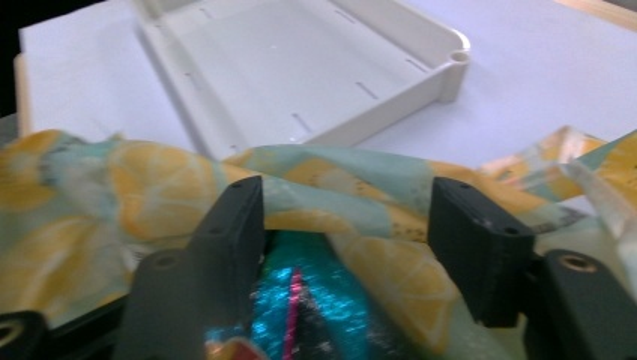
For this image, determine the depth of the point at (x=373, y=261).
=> Approximately 11.7 cm.
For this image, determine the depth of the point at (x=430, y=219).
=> Approximately 9.9 cm.
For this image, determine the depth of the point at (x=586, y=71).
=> Approximately 26.8 cm.
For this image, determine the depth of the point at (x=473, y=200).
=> Approximately 8.4 cm.
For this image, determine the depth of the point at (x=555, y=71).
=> Approximately 27.1 cm.
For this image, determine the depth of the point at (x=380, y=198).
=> Approximately 14.4 cm.
